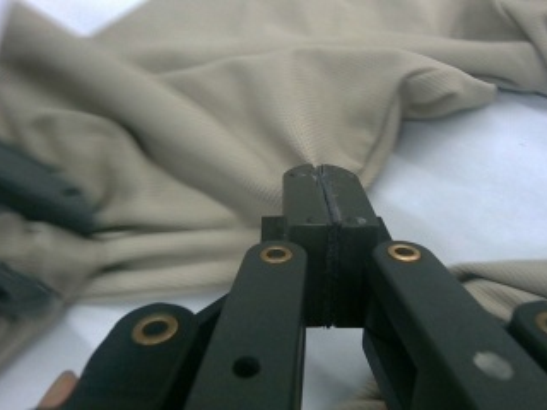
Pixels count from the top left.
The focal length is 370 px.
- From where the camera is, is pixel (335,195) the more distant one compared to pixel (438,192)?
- no
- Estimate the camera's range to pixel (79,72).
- From where the picture was taken, pixel (79,72) is about 131 mm away.
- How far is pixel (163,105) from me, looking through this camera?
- In this image, the depth of pixel (163,105) is roughly 125 mm.
